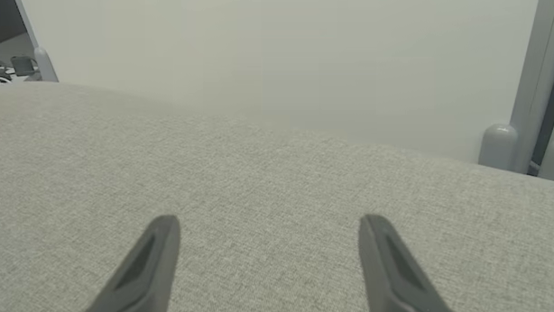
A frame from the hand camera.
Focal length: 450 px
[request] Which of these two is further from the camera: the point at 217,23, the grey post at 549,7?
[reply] point at 217,23
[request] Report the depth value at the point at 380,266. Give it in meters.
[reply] 0.088
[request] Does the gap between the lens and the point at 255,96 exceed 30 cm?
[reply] Yep.
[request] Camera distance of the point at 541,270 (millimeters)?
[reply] 193
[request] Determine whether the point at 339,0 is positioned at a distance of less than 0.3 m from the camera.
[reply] Nope.
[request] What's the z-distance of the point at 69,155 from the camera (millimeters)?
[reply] 313
